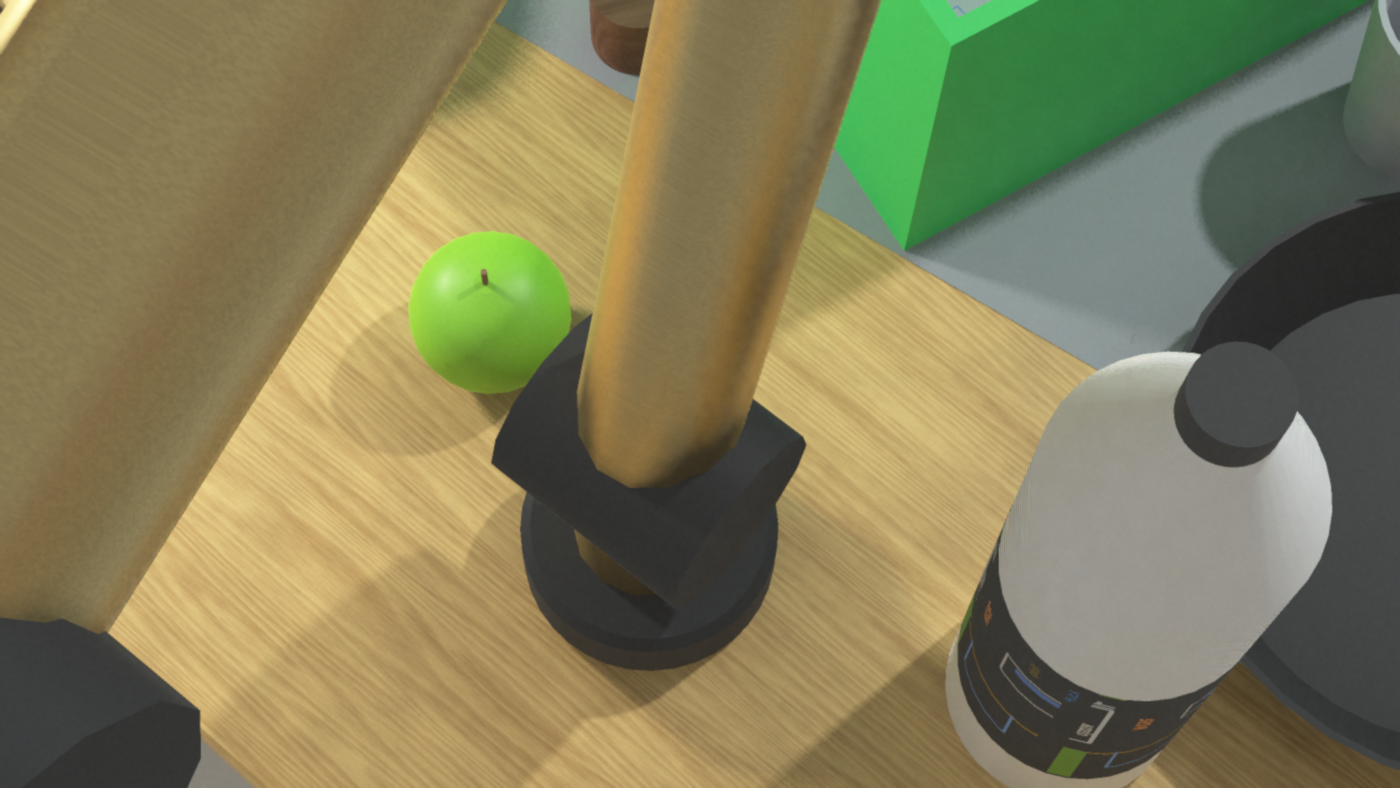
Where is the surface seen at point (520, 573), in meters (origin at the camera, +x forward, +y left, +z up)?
(0.955, 0.069, -0.069)

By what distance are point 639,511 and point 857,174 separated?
24.8cm

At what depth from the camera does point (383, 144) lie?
0.337 metres

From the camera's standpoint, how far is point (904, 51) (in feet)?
2.929

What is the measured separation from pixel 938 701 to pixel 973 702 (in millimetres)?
51

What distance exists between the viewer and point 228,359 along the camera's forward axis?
329mm

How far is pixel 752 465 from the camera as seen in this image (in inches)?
32.11

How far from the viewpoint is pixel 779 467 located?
0.841m

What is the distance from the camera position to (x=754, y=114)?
0.638 m

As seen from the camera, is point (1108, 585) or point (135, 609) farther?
point (135, 609)

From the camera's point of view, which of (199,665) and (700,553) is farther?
(199,665)

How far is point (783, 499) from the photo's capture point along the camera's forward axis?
96.8 centimetres

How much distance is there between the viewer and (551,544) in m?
0.923

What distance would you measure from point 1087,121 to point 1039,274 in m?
0.065

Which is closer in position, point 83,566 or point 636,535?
point 83,566

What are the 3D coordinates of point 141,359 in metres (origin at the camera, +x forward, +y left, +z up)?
(0.319, 0.072, 0.004)

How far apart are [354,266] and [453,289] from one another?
0.080 m
